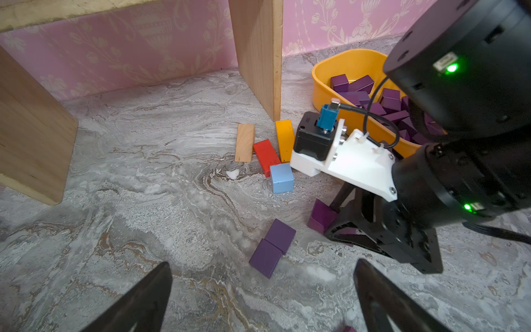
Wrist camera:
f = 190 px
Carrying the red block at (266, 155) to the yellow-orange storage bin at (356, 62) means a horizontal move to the right in the frame.
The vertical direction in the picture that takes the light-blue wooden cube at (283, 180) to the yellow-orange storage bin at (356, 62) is up.
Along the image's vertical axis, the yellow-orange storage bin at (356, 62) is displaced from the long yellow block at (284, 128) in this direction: up.
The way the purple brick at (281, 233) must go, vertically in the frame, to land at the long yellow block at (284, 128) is up.
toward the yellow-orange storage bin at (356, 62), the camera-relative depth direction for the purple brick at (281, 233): farther
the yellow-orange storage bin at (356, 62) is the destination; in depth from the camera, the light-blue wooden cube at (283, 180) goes farther
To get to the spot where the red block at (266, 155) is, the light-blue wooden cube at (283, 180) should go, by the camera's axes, 0.9 in to the left, 1.4 in up and 1.8 in forward.
